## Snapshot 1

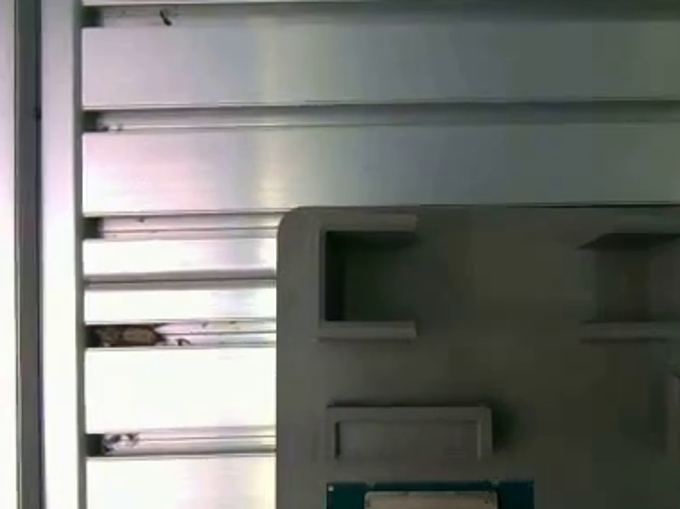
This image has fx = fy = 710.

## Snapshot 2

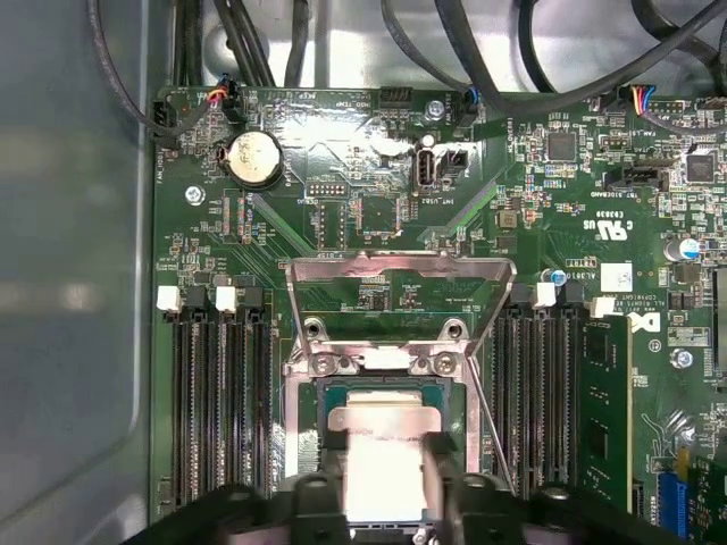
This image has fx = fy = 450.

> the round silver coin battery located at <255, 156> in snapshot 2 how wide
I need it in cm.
~2.4 cm
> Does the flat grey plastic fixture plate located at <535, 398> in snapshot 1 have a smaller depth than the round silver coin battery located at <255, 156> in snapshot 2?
No
